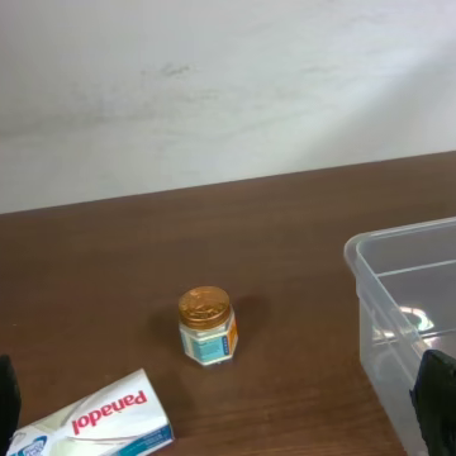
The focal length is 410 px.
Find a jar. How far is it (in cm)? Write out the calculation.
Location: (209, 336)
Endpoints: (200, 288), (215, 362)
Apparent span = sqrt((215 - 200)**2 + (362 - 288)**2) = 76 px
Real span ~ 5.9 cm
Depth = focal length * real span / apparent span = 410 * 5.9 / 76 = 31.8 cm
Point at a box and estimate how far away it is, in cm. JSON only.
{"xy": [113, 423], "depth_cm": 25.9}
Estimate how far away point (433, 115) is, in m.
0.61
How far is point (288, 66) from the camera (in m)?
0.57
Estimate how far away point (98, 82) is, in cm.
57.1
